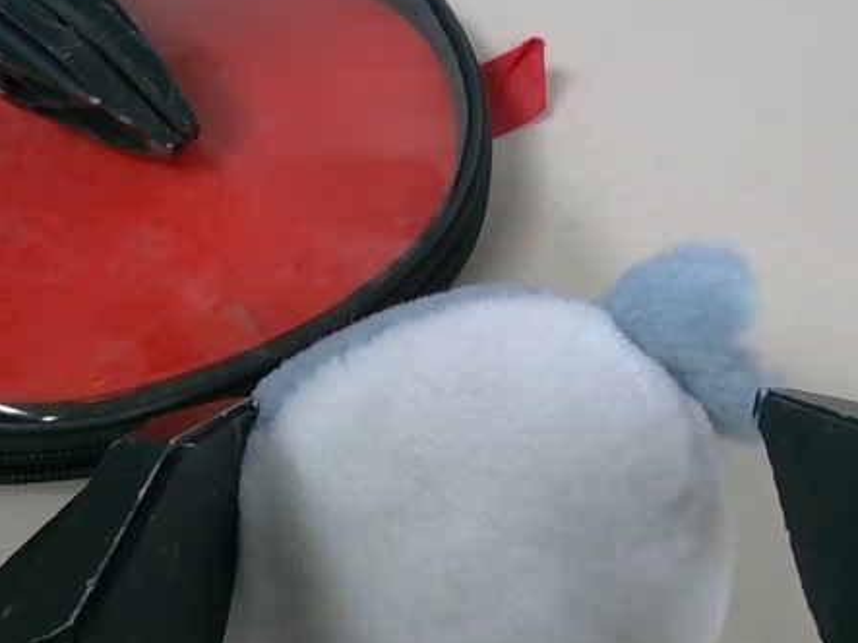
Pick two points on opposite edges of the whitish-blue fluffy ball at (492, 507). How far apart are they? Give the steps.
Real size ≈ 6.1 cm
Endpoints: (242, 464), (731, 548)
Size in the image = √((731 − 242)² + (548 − 464)²) = 496 px
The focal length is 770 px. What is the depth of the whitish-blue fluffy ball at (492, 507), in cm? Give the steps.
Depth = focal length × real size ÷ size in the image = 770 × 6.1 ÷ 496 = 9.5 cm
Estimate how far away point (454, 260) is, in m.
0.170
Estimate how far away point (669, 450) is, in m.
0.093
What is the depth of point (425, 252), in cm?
16.1
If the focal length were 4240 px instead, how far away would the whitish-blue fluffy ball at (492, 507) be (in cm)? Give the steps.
Depth = focal length × real size ÷ size in the image = 4240 × 6.1 ÷ 496 = 52.1 cm
